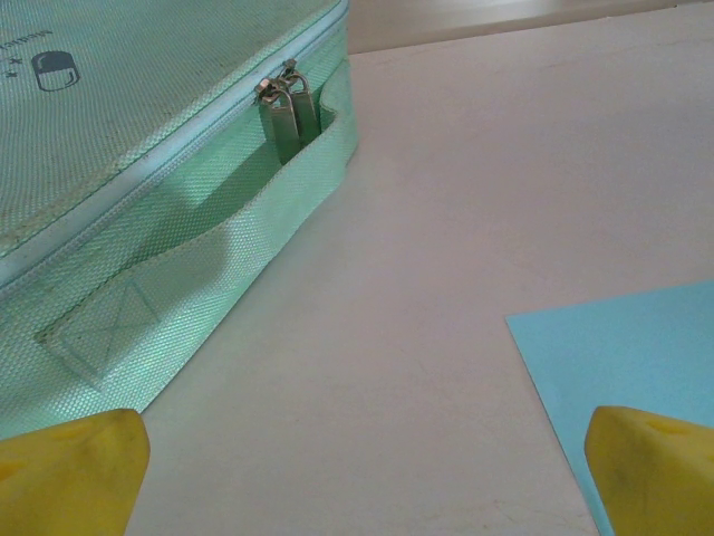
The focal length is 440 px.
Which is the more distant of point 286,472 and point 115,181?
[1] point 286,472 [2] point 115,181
[1]
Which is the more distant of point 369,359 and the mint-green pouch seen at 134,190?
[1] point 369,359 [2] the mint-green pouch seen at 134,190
[1]
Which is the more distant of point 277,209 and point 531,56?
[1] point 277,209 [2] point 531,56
[2]
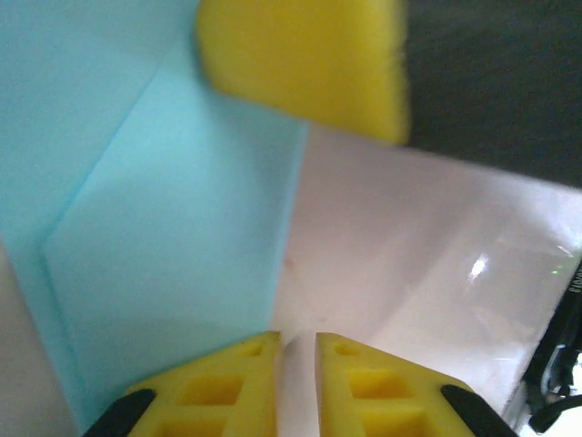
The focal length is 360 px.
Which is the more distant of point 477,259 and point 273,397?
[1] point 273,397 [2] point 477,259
[2]
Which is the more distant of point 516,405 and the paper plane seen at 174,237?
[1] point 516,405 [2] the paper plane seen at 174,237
[1]
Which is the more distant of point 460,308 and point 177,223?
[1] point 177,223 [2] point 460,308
[2]
